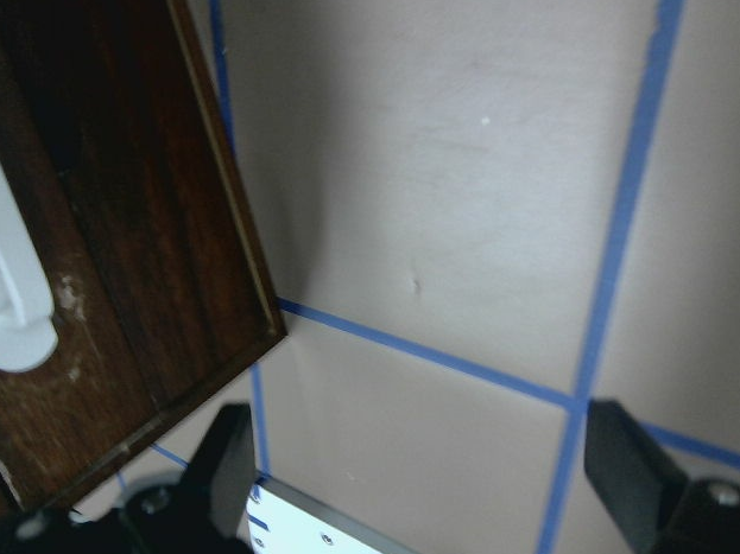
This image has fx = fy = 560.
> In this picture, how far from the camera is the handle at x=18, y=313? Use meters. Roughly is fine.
~0.23 m
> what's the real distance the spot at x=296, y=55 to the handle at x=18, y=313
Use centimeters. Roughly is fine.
~19 cm
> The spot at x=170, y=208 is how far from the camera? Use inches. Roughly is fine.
~13 in
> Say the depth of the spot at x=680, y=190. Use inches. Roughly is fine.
~9 in
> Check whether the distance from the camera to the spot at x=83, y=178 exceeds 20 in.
no
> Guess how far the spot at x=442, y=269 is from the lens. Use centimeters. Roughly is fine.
~32 cm
